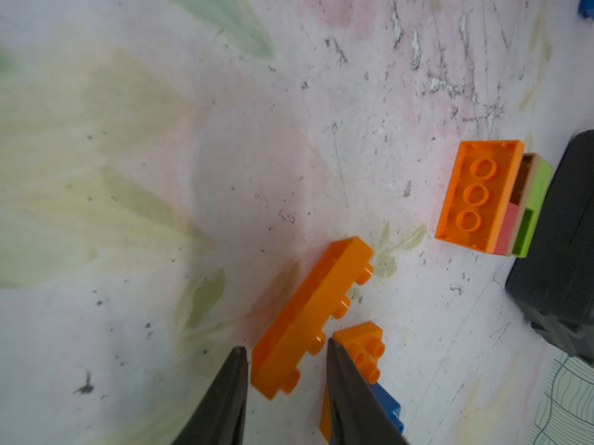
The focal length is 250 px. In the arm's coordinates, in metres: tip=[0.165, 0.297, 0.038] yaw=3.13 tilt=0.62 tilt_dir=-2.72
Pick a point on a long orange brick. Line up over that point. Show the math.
Long orange brick: at (312, 307)
Spot straight below the gripper: (286, 360)
Gap right in the picture ≈ 0.010 m
Gap up in the picture ≈ 0.018 m
Picture right, in the arm's axes = (cos(yaw), sin(yaw)) = (cos(3.13), sin(3.13)) = (-1.000, 0.012)
Picture up, in the arm's axes = (-sin(yaw), cos(yaw)) = (-0.012, -1.000)
Move = gap right · picture right + gap up · picture up = 0.010 · (-1.000, 0.012) + 0.018 · (-0.012, -1.000) = (-0.010, -0.018) m
Goal = tip + move = (0.165, 0.297) + (-0.010, -0.018) = (0.155, 0.279) m
Length of the move = √((-0.010)² + (-0.018)²) = 0.021 m
Lined up before the move (within 0.02 m)? 0.021 ≥ 0.02, so no
